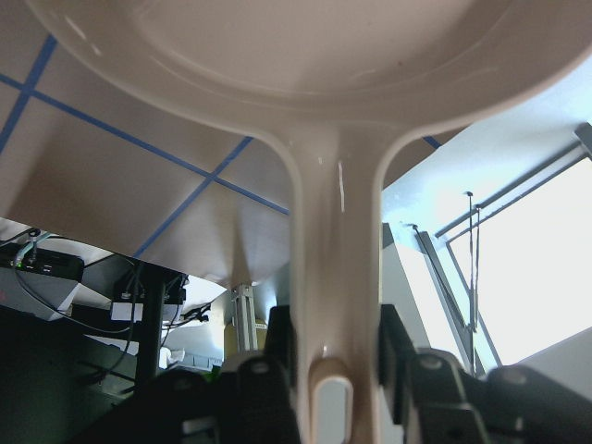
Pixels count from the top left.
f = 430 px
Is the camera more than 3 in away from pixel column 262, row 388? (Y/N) Y
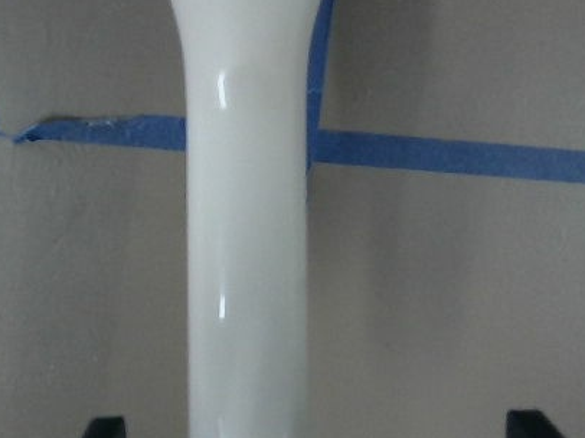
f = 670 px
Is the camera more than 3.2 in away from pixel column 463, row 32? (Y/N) Y
